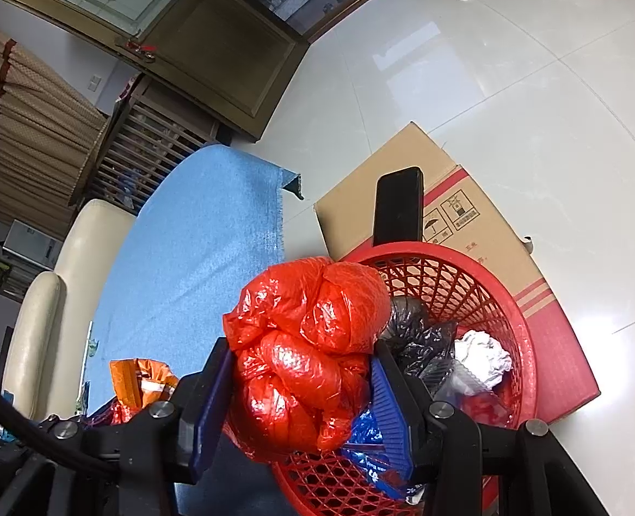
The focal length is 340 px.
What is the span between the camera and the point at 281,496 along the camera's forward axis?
251 mm

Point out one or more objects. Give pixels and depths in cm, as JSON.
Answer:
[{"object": "red bag", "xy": [306, 352], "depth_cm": 10.1}]

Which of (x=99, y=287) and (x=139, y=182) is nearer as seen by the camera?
(x=99, y=287)

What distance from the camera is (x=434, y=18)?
1.303 metres

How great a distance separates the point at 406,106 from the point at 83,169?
2.388m

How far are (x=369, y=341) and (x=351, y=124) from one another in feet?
4.850

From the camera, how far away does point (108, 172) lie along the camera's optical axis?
224.0cm

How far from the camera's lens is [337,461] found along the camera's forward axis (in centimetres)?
28.3

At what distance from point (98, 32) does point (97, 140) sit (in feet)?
3.302

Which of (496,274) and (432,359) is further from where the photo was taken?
(496,274)

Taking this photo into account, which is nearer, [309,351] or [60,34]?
[309,351]

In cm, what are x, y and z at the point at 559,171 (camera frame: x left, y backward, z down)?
(-64.8, -69.9, -22.4)

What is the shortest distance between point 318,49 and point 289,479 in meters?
2.498

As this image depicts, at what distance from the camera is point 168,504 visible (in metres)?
0.046

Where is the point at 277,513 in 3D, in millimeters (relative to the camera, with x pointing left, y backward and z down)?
(33, -241, 235)

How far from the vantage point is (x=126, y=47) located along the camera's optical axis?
1.373 m

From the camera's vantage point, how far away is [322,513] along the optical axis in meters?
0.219

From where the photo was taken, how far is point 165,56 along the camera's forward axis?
1.539 m
